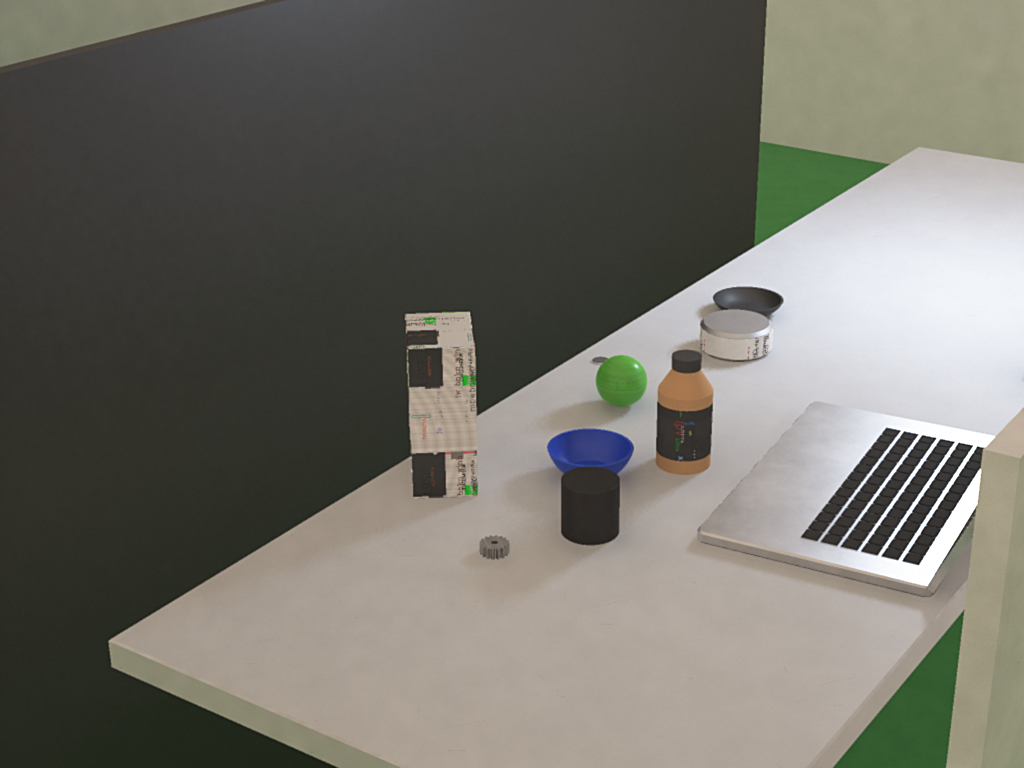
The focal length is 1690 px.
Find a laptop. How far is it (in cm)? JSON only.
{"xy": [858, 499], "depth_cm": 162.7}
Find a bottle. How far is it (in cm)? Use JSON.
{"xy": [684, 416], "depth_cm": 167.8}
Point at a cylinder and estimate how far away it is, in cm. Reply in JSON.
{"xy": [590, 505], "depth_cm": 155.8}
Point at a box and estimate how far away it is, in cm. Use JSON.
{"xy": [442, 405], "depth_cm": 162.3}
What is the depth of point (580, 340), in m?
2.581
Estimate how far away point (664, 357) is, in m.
1.980
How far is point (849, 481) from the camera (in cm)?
166.0
